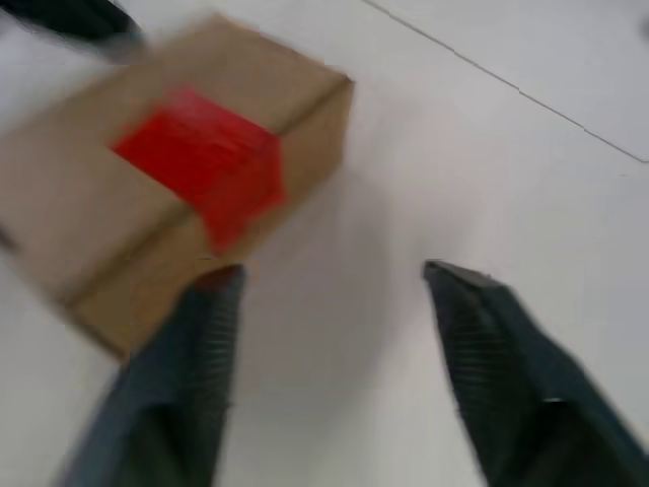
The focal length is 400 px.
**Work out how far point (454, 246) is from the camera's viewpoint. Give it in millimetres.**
200

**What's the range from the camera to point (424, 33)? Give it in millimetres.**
314

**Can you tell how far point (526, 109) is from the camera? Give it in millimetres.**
264

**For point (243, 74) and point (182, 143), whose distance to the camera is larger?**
point (243, 74)

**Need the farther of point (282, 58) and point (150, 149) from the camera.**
point (282, 58)

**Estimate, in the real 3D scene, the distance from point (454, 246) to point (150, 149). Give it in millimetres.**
145

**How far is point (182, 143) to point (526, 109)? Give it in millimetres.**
224

